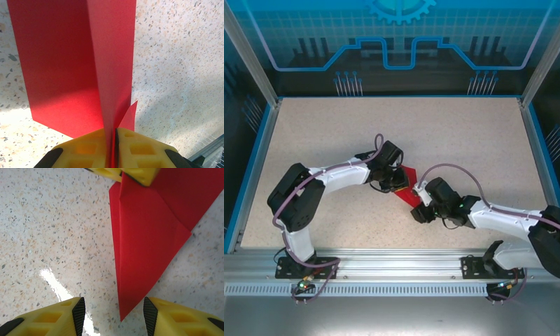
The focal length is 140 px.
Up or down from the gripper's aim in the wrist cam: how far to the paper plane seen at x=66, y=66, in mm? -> up 40 mm
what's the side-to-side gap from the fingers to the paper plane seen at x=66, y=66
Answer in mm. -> left 33 mm
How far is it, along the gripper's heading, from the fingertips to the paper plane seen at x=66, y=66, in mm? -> 23 mm
